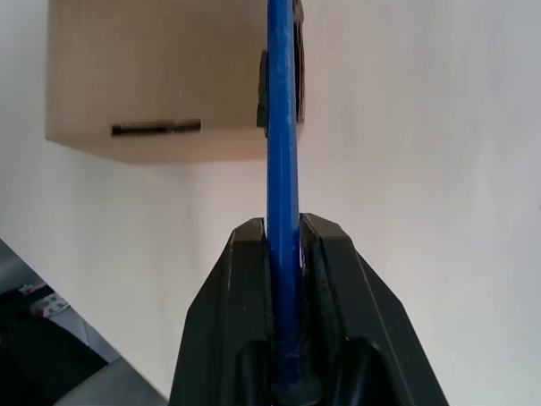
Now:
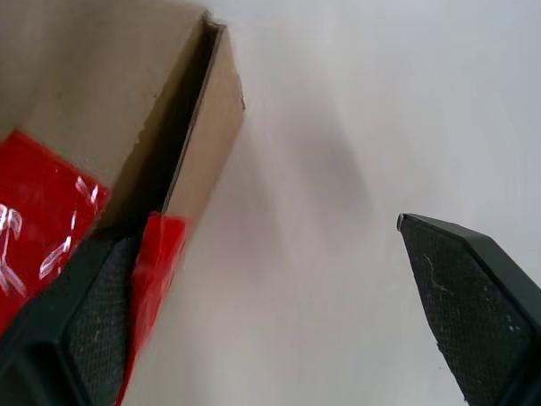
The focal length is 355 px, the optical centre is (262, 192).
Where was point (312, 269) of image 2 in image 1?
[253, 181]
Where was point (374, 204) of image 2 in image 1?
[307, 137]
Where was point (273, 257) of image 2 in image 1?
[226, 169]
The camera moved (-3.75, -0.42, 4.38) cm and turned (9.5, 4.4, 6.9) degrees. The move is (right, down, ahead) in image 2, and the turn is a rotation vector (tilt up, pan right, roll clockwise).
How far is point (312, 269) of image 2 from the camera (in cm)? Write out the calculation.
Match in image 1: (253, 181)
Lens distortion: small
With the camera's turn undone = (253, 181) rotated by (-9.5, -4.4, -6.9) degrees = (228, 243)
Disparity in x = 228 - 312 = -84 px
Pixels from centre = 228 - 262 = -34 px
Depth = (focal length * move right - pixels from centre * move ahead) / disparity = (355 * (-3.75) - (-34) * 4.38) / (-84) = (-1331.25 - (-148.92)) / (-84) = -1182.33 / (-84) = 14.1 cm
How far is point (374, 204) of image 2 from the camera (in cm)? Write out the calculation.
Match in image 1: (307, 137)
Lens distortion: small
With the camera's turn undone = (307, 137) rotated by (-9.5, -4.4, -6.9) degrees = (276, 193)
Disparity in x = 276 - 374 = -98 px
Pixels from centre = 276 - 262 = 14 px
Depth = (focal length * move right - pixels from centre * move ahead) / disparity = (355 * (-3.75) - 14 * 4.38) / (-98) = (-1331.25 - 61.32) / (-98) = -1392.57 / (-98) = 14.2 cm
